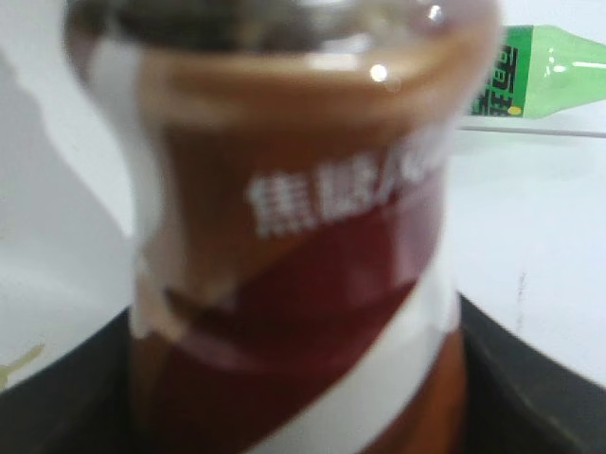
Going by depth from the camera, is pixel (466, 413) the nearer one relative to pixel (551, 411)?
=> no
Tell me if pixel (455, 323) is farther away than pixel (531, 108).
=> no
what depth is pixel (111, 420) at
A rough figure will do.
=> 7 centimeters
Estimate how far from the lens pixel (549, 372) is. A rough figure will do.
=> 7 centimeters
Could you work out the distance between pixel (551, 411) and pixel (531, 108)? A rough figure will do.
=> 19 centimeters
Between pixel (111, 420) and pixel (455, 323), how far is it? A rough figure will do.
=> 6 centimeters
